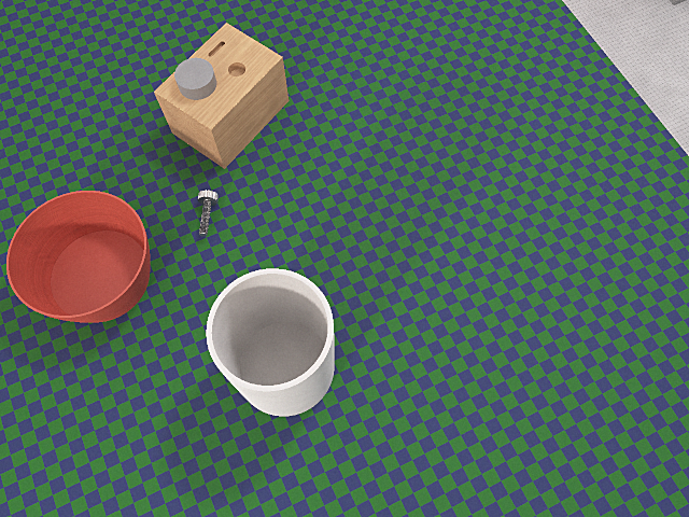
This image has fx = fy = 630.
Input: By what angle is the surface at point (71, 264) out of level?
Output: 0°
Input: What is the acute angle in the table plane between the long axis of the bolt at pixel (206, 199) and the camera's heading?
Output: 3°
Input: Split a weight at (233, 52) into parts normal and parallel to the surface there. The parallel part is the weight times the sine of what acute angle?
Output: 0°
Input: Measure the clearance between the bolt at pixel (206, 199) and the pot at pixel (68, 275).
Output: 4.8cm
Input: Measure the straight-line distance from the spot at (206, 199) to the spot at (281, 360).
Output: 17.1cm
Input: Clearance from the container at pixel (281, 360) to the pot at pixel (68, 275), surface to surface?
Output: 9.0cm
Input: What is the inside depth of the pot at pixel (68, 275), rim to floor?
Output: 5.3cm
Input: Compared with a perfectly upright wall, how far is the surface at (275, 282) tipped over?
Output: 0°
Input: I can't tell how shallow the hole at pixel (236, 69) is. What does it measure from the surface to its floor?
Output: 0.9cm
